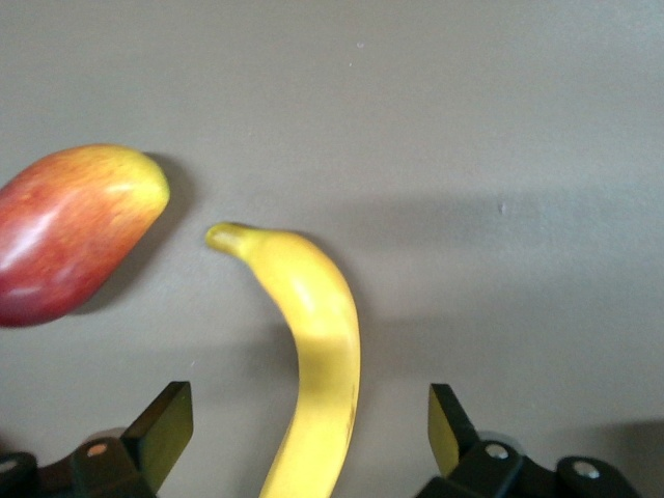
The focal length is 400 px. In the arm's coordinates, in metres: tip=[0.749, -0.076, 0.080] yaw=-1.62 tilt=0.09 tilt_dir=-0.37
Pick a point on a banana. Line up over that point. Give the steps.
Banana: pixel (315, 343)
Spot straight below the gripper: (313, 373)
Gap right in the picture: about 0.002 m
Gap up in the picture: about 0.015 m
Picture right, in the arm's axes = (cos(yaw), sin(yaw)) = (cos(-1.62), sin(-1.62)) = (-0.049, -0.999)
Picture up, in the arm's axes = (-sin(yaw), cos(yaw)) = (0.999, -0.049)
Move = gap right * picture right + gap up * picture up = 0.002 * (-0.049, -0.999) + 0.015 * (0.999, -0.049) = (0.015, -0.003) m
New position = tip + move = (0.749, -0.076) + (0.015, -0.003) = (0.764, -0.079) m
Length of the move = sqrt(0.015^2 + (-0.003)^2) = 0.015 m
Lined up to begin with (within 0.02 m)? 0.015 < 0.02, so yes
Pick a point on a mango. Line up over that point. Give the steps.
Mango: pixel (73, 232)
Spot straight below the gripper: (313, 373)
Gap right in the picture: about -0.111 m
Gap up in the picture: about 0.075 m
Picture right, in the arm's axes = (cos(yaw), sin(yaw)) = (cos(-1.62), sin(-1.62)) = (-0.049, -0.999)
Picture up, in the arm's axes = (-sin(yaw), cos(yaw)) = (0.999, -0.049)
Move = gap right * picture right + gap up * picture up = -0.111 * (-0.049, -0.999) + 0.075 * (0.999, -0.049) = (0.080, 0.107) m
New position = tip + move = (0.749, -0.076) + (0.080, 0.107) = (0.829, 0.031) m
Length of the move = sqrt(0.080^2 + 0.107^2) = 0.134 m
Lined up to begin with (within 0.02 m)? 0.134 >= 0.02, so no
